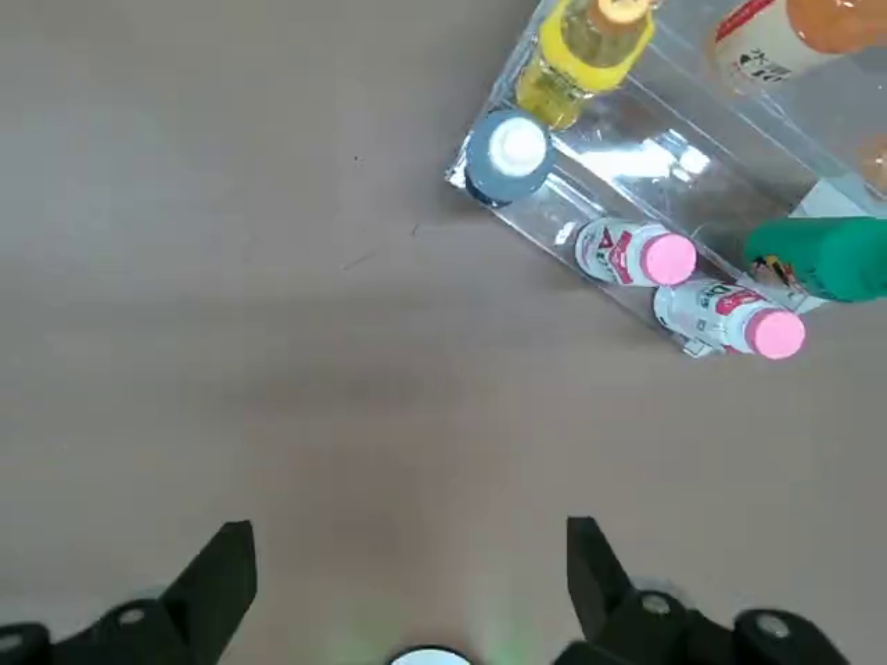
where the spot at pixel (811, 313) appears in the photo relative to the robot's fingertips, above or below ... above
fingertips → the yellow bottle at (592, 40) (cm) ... 28
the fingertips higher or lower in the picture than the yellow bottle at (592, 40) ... lower
